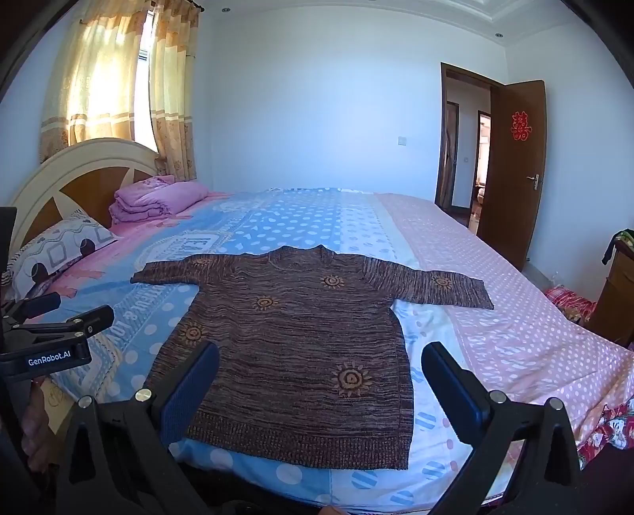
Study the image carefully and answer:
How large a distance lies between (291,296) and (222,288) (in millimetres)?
161

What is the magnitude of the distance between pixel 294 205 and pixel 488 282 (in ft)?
3.035

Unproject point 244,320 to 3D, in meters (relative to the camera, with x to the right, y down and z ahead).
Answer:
(-0.133, 0.086, 0.411)

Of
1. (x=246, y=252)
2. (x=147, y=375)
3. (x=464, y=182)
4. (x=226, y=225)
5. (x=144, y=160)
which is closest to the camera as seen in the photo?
(x=147, y=375)

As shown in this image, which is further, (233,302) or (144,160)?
(144,160)

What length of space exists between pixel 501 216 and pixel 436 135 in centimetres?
115.1

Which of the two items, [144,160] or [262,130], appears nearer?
[144,160]

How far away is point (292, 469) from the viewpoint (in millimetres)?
214

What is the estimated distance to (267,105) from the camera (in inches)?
80.10

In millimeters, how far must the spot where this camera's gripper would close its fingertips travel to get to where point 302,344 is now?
248

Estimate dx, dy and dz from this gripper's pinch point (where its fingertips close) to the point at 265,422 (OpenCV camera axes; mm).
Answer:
(-69, 150, 127)

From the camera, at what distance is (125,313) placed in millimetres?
394

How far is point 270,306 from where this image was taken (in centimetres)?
44.5

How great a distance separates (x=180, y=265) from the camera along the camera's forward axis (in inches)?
22.86

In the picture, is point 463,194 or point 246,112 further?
point 463,194

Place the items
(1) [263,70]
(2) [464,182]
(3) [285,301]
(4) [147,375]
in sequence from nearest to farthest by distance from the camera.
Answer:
(4) [147,375]
(3) [285,301]
(1) [263,70]
(2) [464,182]

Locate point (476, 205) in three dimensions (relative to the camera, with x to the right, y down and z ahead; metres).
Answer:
(3.066, -1.311, 3.967)

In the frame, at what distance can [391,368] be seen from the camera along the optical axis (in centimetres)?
32.4

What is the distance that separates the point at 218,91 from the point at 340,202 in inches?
83.65

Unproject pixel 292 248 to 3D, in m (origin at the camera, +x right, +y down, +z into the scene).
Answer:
(-0.077, -0.065, 0.675)

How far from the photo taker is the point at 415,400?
0.281 meters

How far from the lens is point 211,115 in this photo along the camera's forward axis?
207.2cm

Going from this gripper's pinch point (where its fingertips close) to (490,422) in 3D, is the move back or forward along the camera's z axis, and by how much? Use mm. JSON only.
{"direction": "back", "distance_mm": 77}

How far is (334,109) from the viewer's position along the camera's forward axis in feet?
6.659

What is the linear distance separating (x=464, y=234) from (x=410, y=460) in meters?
0.894

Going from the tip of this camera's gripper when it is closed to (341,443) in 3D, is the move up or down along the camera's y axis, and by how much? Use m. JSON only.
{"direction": "down", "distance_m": 0.169}

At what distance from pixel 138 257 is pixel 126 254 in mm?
80
